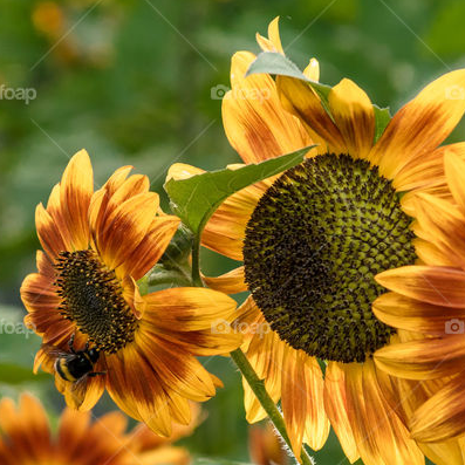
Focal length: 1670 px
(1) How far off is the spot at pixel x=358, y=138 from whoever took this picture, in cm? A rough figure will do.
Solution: It's about 58 cm away.
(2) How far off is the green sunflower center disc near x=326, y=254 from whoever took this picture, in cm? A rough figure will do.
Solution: It's about 57 cm away.
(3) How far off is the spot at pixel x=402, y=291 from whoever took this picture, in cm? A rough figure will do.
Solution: It's about 54 cm away.
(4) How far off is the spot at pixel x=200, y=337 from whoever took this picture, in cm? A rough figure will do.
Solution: It's about 58 cm away.
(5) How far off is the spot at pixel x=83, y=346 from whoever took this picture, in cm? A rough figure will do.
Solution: It's about 59 cm away.
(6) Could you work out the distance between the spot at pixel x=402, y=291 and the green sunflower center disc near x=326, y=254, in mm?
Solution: It comes to 39 mm.
